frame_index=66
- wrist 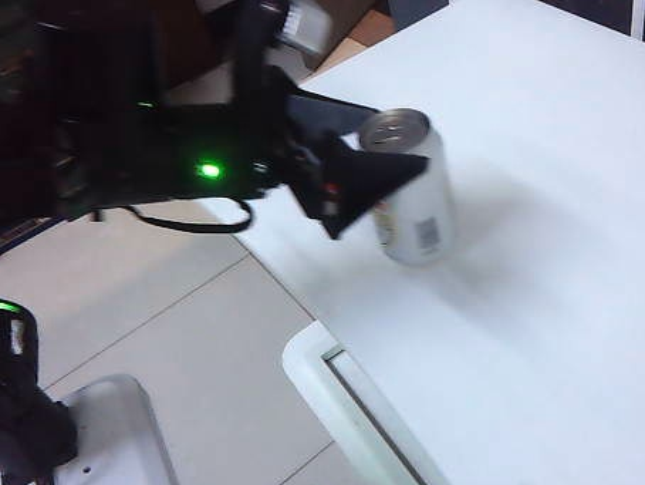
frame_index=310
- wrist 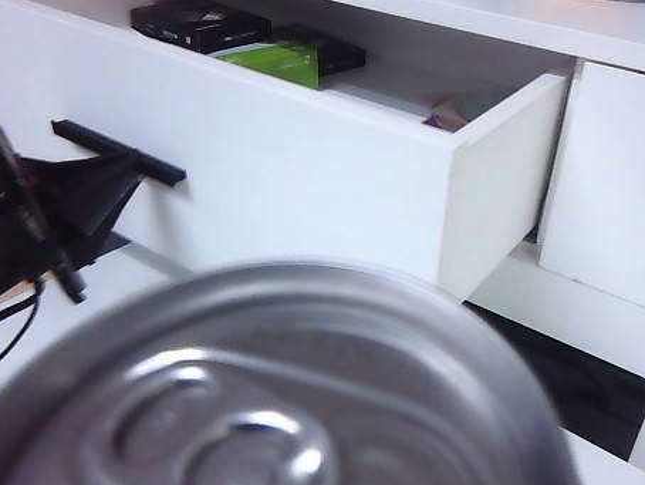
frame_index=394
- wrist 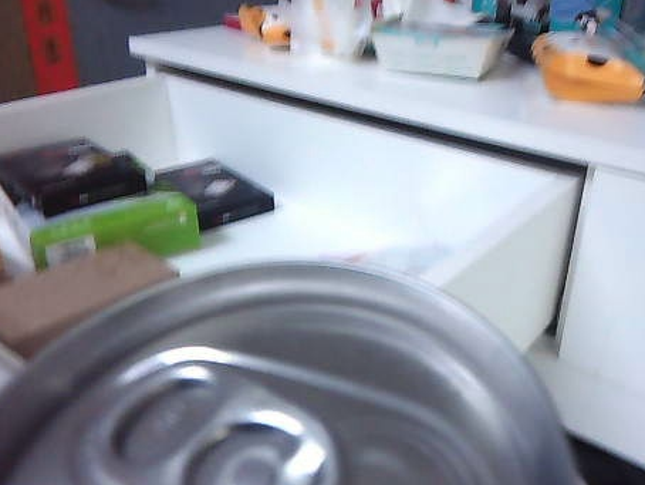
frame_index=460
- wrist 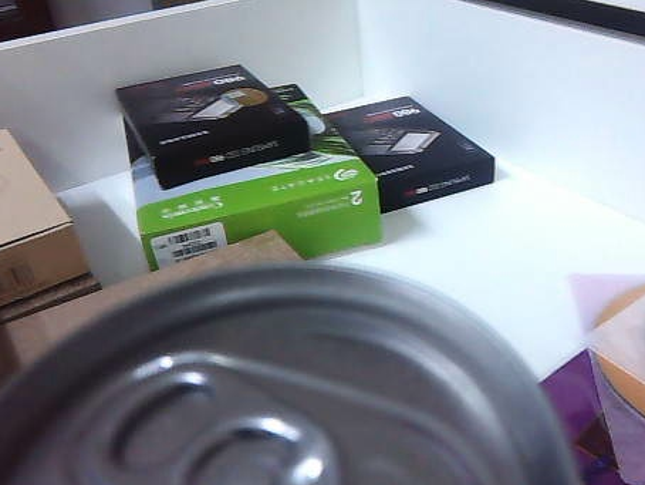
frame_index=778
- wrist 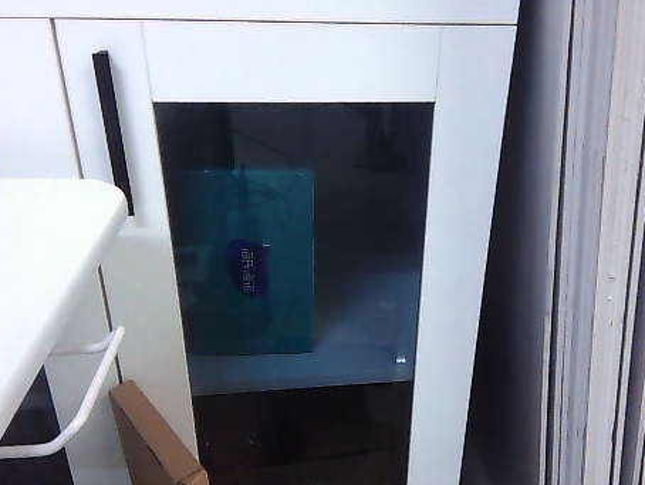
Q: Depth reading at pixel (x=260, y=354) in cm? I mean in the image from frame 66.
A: 151.2
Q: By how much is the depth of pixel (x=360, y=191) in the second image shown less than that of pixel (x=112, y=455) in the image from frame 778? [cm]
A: 33.3
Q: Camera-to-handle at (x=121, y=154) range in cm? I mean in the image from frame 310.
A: 51.1
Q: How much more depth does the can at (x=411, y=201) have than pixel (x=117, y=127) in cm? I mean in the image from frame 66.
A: 10.4
